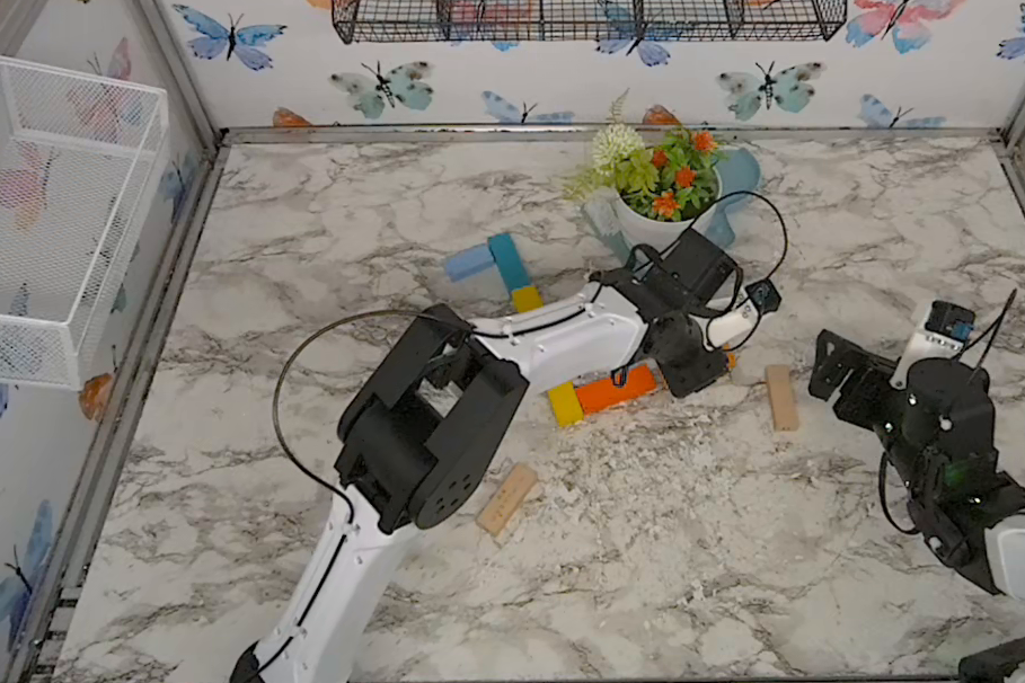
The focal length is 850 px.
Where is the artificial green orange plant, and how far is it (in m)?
(676, 177), 0.984 m
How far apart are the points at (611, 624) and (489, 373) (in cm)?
40.2
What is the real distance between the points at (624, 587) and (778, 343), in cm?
34.2
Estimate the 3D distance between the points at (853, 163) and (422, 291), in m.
0.629
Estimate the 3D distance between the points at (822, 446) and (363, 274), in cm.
59.1
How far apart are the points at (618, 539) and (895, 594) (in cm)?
27.8
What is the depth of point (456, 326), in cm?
58.9
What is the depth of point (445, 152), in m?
1.232
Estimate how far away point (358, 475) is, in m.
0.600
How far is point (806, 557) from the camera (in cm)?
86.3
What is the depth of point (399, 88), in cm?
122.4
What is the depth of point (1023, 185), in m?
1.242
